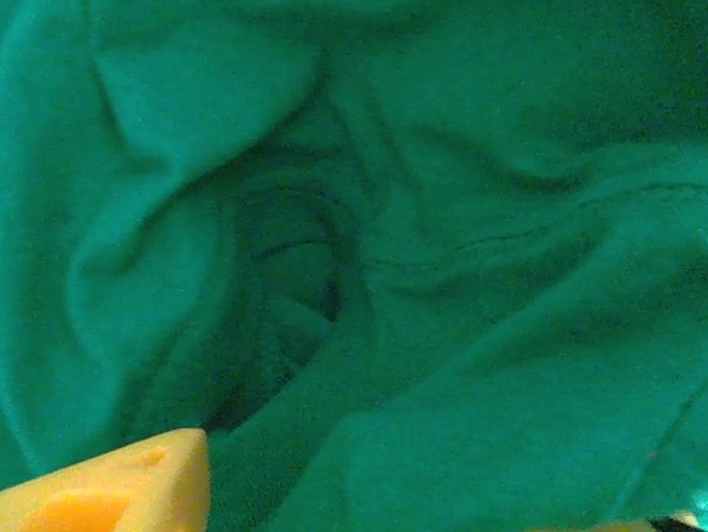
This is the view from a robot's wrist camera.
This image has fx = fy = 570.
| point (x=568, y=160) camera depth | 10 centimeters. |
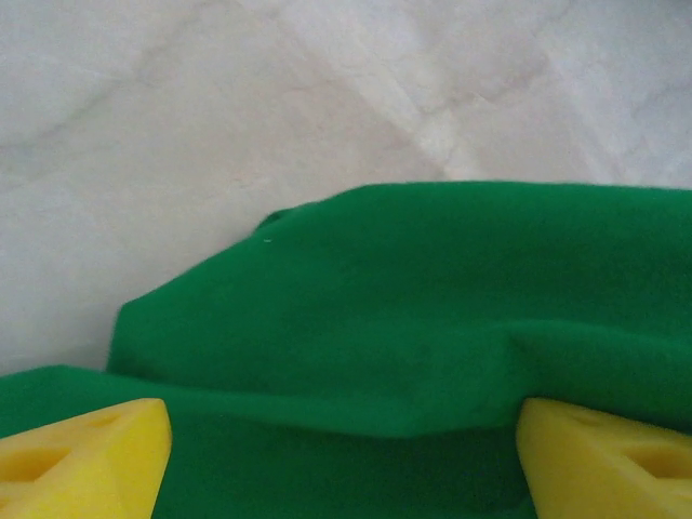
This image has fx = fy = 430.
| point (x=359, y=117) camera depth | 26 centimeters. |
